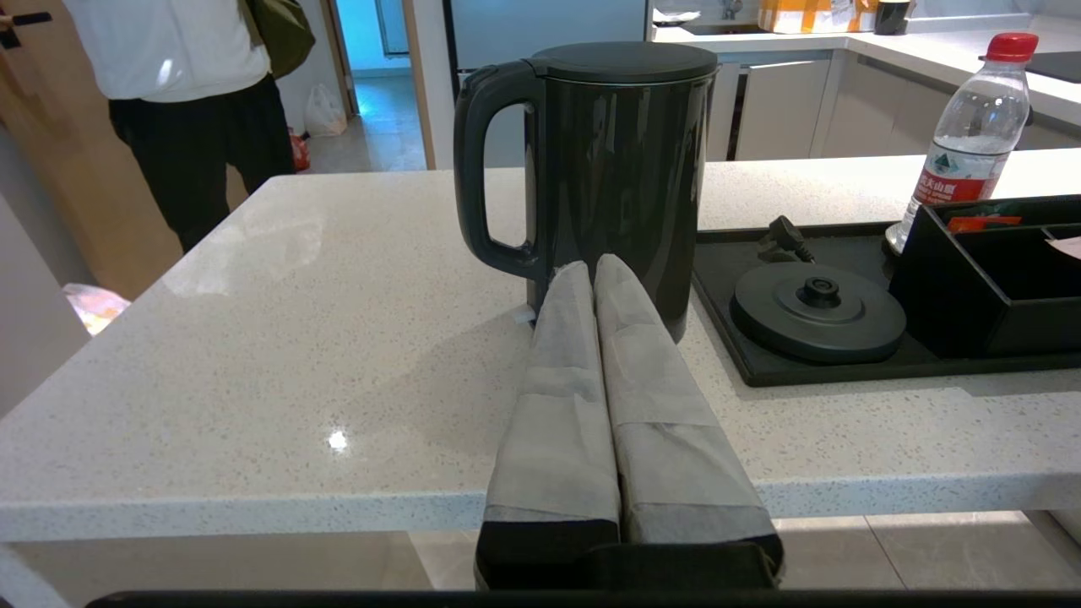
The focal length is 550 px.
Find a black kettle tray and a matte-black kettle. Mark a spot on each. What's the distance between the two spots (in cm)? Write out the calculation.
Black kettle tray: at (846, 246), depth ≈ 61.3 cm
Matte-black kettle: at (613, 95), depth ≈ 33.8 cm
Offset in the image plane ≈ 29.9 cm
Depth offset = 61.3 - 33.8 = 27.5 cm
Straight-line distance = √(offset in the image plane² + depth offset²) = √(29.9² + 27.5²) = 40.6 cm
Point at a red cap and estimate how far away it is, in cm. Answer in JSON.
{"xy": [1011, 47], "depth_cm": 46.8}
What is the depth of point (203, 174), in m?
1.518
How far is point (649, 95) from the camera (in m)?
0.338
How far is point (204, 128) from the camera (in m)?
1.456
